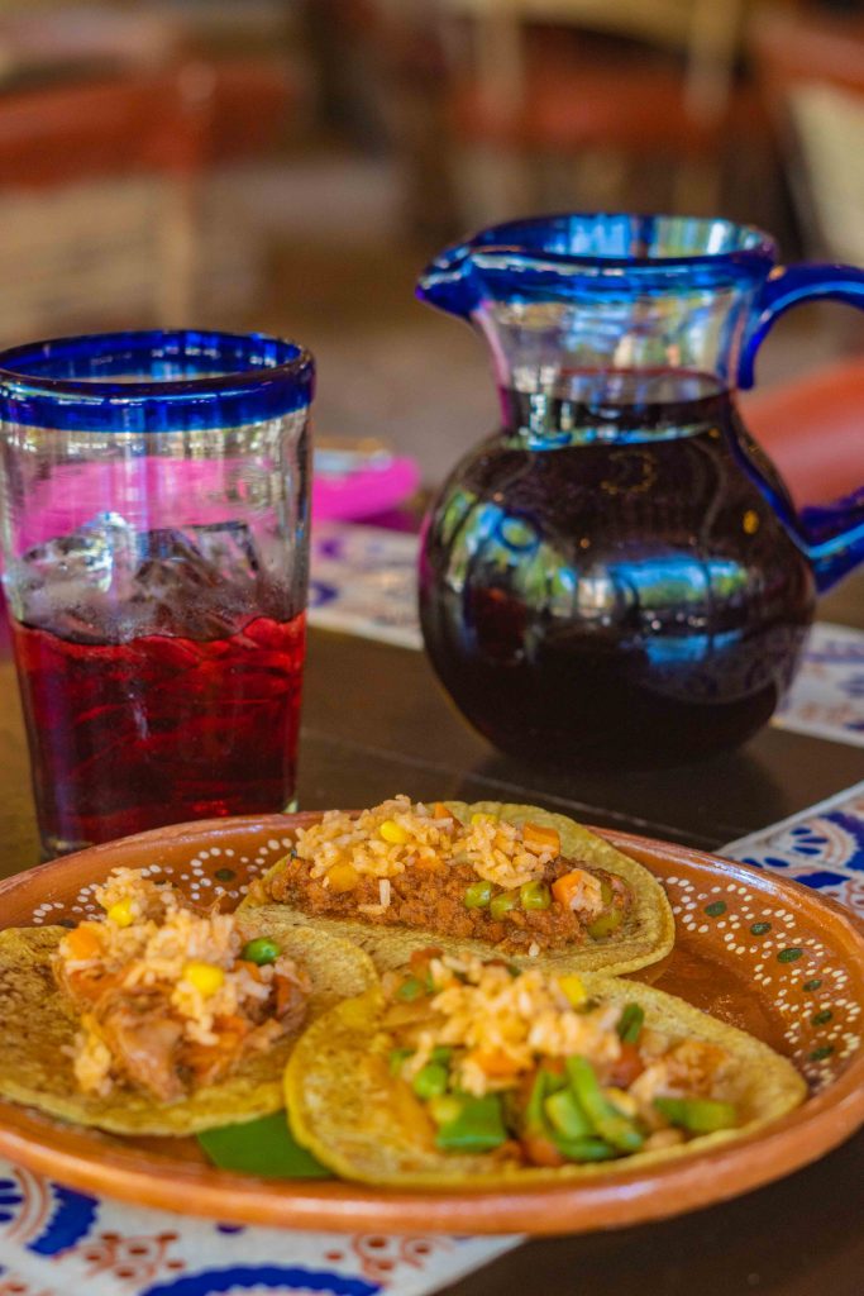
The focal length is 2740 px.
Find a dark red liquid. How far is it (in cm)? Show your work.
Location: (614, 580)
Endpoints: (471, 719), (754, 447)
Size in pixels = √((754 - 471)² + (719 - 447)²) = 393 px
Physical size ≈ 12.8 cm
Depth = focal length · physical size / size in pixels = 2740 · 12.8 / 393 = 89.2 cm
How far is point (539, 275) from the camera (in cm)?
85.8
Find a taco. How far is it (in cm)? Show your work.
Location: (523, 1078)
Endpoints: (285, 1078), (798, 1075)
Size in pixels = √((798 - 285)² + (1078 - 1075)²) = 513 px
Physical size ≈ 12.4 cm
Depth = focal length · physical size / size in pixels = 2740 · 12.4 / 513 = 66.2 cm
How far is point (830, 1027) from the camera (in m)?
0.710
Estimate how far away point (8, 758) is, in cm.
94.7
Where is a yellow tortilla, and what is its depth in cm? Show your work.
Location: (401, 1129)
Endpoints: (289, 1114), (798, 1078)
Size in pixels = √((798 - 289)² + (1114 - 1078)²) = 510 px
Physical size ≈ 12.4 cm
Depth = focal length · physical size / size in pixels = 2740 · 12.4 / 510 = 66.6 cm
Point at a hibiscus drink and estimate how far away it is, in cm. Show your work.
Location: (161, 727)
Endpoints: (34, 746), (299, 704)
Size in pixels = √((299 - 34)² + (746 - 704)²) = 268 px
Physical size ≈ 8.1 cm
Depth = focal length · physical size / size in pixels = 2740 · 8.1 / 268 = 82.8 cm
